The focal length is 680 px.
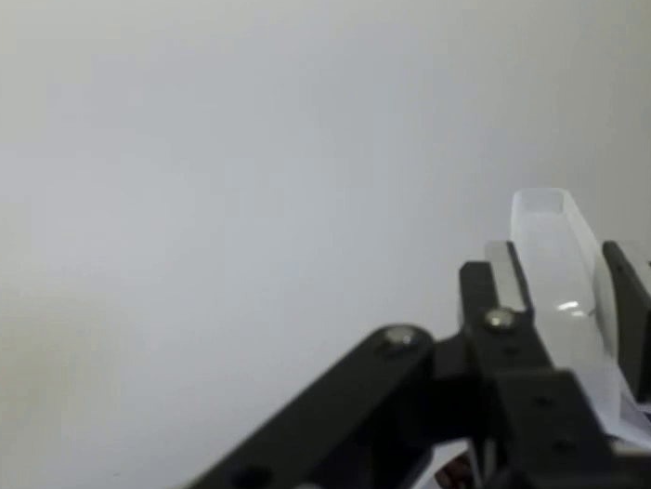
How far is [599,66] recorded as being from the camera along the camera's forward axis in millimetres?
995

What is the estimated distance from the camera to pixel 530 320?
127 mm

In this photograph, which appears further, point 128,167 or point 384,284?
point 384,284

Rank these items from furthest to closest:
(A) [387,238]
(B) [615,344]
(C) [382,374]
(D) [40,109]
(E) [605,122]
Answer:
(E) [605,122] → (A) [387,238] → (D) [40,109] → (B) [615,344] → (C) [382,374]

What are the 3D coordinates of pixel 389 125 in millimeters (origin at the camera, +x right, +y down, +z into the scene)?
(80, -149, 843)

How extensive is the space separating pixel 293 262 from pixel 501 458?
0.71m

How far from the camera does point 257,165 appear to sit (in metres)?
0.78

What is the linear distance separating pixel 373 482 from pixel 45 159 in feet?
2.08

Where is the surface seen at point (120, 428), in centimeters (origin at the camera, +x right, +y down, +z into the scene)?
(-20.3, 18.4, 73.9)

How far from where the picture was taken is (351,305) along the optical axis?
84.9 centimetres

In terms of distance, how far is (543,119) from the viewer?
95.5 centimetres

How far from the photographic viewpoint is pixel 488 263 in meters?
0.16

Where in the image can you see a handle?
(553, 257)

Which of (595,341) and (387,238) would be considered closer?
(595,341)

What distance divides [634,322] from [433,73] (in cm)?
77.4

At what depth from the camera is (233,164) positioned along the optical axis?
762 mm

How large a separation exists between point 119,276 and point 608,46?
0.78m

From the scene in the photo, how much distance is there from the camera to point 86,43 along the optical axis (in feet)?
2.22
